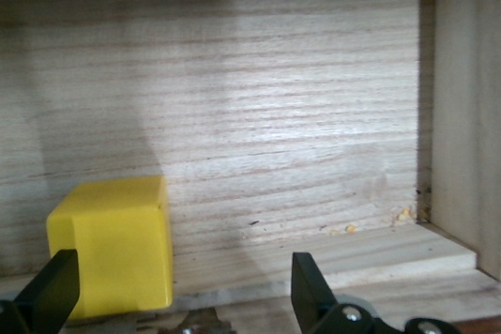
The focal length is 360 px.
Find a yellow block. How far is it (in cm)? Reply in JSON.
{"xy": [114, 221], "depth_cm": 15.2}
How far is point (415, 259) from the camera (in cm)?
18.6
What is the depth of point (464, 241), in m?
0.196
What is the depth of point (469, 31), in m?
0.181
